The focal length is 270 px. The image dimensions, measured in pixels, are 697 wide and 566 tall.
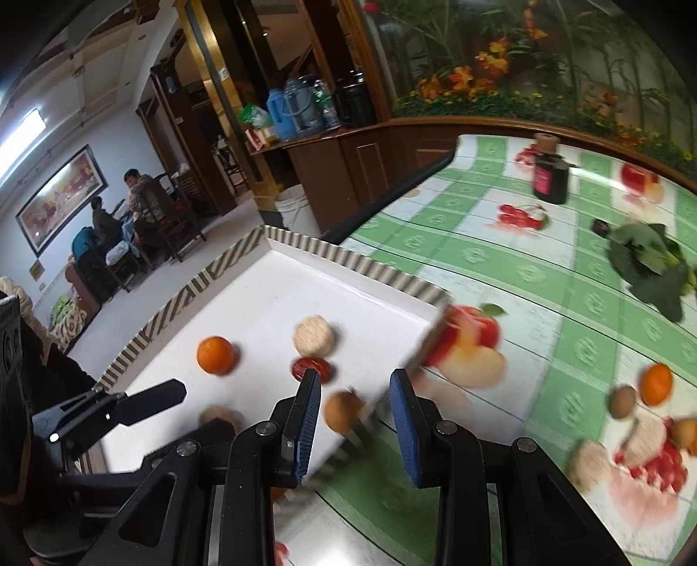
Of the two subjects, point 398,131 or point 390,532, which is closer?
point 390,532

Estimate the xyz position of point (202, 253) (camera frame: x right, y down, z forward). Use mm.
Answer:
(-1510, -578, 2412)

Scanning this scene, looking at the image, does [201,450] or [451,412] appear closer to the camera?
[201,450]

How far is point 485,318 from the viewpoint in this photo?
0.607 ft

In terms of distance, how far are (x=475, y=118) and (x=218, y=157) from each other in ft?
12.76

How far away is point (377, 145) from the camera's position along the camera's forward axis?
113.5 centimetres

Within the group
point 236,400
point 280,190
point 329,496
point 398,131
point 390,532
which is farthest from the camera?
point 280,190

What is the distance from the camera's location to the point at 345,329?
20.6 cm

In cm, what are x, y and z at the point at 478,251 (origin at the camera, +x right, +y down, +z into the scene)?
(12.5, -5.7, 23.6)

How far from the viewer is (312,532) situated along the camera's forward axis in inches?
4.52

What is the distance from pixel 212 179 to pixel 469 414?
12.363 ft

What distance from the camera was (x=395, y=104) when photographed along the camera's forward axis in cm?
99.8

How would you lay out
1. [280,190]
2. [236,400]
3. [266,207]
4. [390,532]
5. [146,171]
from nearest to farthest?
[390,532], [236,400], [280,190], [266,207], [146,171]

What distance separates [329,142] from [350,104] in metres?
0.23

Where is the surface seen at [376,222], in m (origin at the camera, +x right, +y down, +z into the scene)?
(0.031, -0.106, 0.312)

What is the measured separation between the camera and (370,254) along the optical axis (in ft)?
0.91

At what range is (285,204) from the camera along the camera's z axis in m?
1.69

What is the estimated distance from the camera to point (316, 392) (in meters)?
0.11

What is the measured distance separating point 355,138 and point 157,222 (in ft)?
7.42

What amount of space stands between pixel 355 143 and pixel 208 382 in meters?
1.28

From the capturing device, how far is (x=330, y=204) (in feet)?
4.91

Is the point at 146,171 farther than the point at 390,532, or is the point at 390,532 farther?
the point at 146,171

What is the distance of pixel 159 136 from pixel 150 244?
228.0 cm
